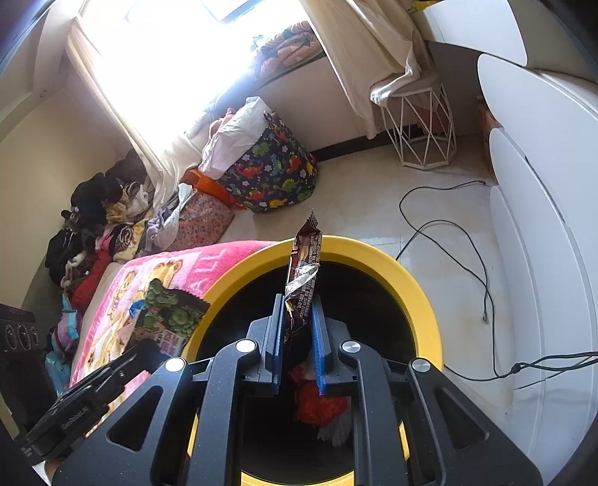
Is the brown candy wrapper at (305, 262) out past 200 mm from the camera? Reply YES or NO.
NO
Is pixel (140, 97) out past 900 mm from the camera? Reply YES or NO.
YES
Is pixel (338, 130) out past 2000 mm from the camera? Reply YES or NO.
NO
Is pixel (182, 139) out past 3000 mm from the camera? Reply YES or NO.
NO
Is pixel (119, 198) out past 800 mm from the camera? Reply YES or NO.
YES
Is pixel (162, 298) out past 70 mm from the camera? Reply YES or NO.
YES
